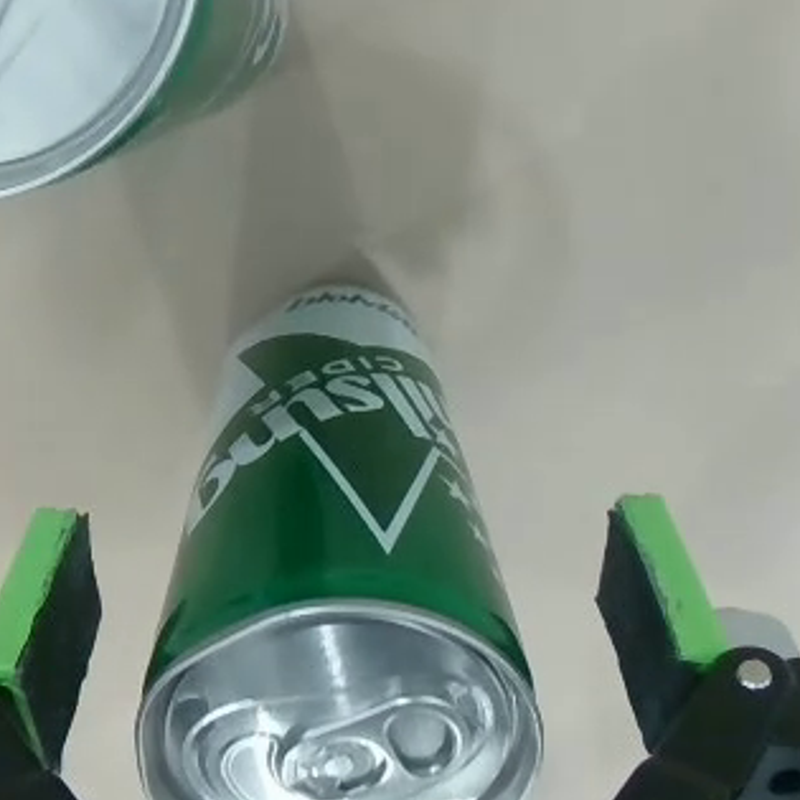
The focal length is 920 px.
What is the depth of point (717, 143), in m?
0.214
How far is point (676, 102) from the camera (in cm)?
21.2
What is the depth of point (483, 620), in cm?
10.2
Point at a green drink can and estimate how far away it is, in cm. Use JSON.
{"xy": [336, 692], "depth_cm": 10.0}
